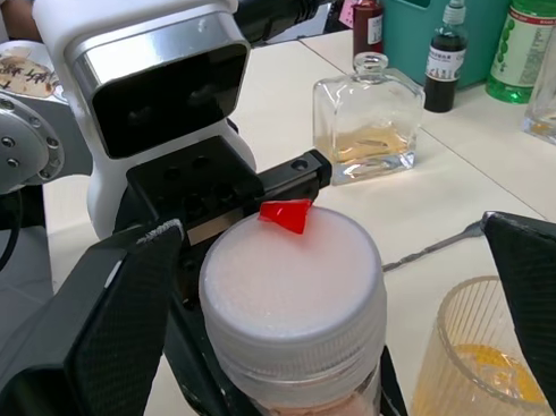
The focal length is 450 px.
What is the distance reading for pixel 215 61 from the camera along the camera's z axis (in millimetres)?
108

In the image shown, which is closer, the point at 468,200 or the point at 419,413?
the point at 419,413

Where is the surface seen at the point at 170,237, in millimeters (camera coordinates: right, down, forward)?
(-22, 6, 93)

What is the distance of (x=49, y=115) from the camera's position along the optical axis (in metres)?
0.197

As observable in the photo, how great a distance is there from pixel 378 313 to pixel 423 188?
336mm

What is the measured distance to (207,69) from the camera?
110 mm

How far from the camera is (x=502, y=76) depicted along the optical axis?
51.6 centimetres

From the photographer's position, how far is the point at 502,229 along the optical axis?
0.092 m

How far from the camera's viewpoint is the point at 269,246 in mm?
108

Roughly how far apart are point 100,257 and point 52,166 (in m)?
0.163

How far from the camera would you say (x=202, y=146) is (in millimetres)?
142

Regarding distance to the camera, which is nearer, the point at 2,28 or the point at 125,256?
the point at 125,256

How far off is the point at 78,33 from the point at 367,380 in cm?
10.3

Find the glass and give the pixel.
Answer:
[490,393]

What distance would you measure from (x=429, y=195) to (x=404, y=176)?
0.035 m

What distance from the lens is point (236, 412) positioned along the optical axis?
0.108 m

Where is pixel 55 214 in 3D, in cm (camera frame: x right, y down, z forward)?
(-19.5, 0.6, 39.1)

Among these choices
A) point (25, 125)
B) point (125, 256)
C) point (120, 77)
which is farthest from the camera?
point (25, 125)
